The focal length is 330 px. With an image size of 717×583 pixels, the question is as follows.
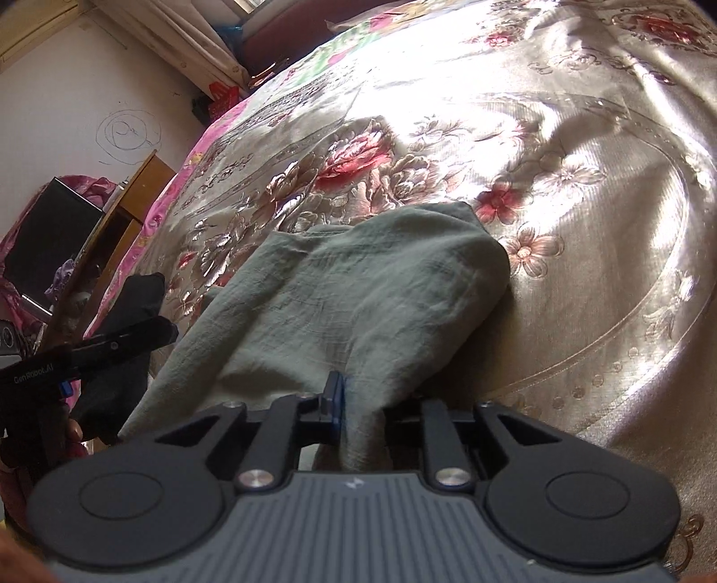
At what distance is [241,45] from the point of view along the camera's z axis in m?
1.681

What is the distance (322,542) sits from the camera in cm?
4.1

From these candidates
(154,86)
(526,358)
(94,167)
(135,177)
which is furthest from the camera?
(154,86)

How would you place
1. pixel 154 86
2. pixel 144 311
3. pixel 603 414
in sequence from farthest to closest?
pixel 154 86 → pixel 144 311 → pixel 603 414

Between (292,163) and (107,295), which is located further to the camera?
(107,295)

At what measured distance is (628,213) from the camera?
0.430ft

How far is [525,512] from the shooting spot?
4.3cm

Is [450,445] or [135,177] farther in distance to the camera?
[135,177]

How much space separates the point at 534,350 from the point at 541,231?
7.2 centimetres

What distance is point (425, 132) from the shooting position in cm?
28.0

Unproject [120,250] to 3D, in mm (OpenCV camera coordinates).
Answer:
(-1025, -222, 1193)

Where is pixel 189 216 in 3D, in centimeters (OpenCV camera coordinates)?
(-28.9, -14.9, 52.4)

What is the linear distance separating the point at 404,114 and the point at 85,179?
6.445ft

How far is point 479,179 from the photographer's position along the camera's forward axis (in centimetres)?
21.4

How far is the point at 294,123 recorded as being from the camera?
1.656 ft

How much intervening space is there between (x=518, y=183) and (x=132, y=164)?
7.522ft

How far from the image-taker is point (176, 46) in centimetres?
153.7

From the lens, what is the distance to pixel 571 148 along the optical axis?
179mm

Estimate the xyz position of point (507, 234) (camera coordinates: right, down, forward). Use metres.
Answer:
(0.090, -0.040, 0.180)

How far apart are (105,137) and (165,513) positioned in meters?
2.383

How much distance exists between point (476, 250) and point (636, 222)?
0.102 meters

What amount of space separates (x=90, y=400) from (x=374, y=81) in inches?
23.01

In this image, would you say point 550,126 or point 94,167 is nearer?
point 550,126
